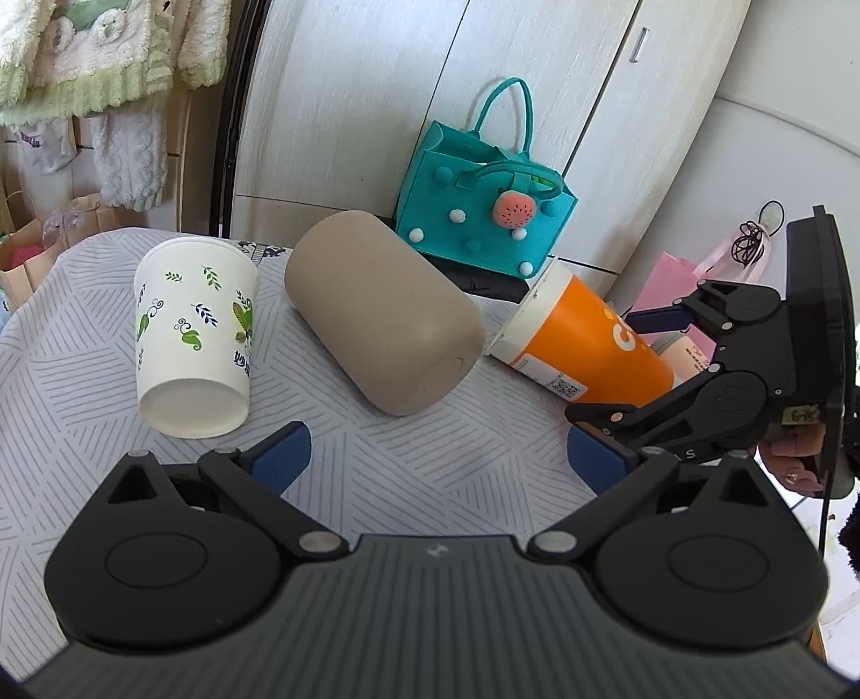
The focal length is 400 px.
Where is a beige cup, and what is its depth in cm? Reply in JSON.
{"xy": [380, 313], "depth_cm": 18.9}
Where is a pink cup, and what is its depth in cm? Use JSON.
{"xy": [686, 353], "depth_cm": 29.7}
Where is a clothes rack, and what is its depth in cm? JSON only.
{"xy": [231, 108], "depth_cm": 64.1}
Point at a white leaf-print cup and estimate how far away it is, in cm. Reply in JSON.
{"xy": [193, 338], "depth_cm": 14.2}
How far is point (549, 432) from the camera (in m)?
0.249
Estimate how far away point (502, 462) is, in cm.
21.8
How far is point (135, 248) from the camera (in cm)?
23.5
